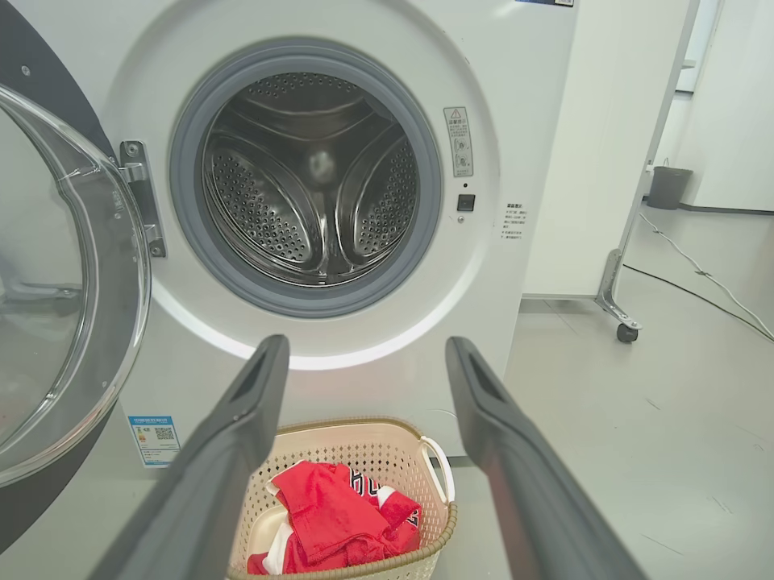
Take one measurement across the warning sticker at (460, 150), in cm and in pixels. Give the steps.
Real size ~ 7.3 cm
Opposite edges: (454, 107), (465, 176)
Size in pixels = sqrt((465 - 454)**2 + (176 - 107)**2) = 70 px
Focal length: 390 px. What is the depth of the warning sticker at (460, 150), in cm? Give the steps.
Depth = focal length * real size / size in pixels = 390 * 7.3 / 70 = 40.7 cm
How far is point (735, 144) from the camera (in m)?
2.469
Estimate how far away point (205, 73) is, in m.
0.408
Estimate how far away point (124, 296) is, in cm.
35.0
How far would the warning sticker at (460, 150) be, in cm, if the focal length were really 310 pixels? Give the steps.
Depth = focal length * real size / size in pixels = 310 * 7.3 / 70 = 32.3 cm
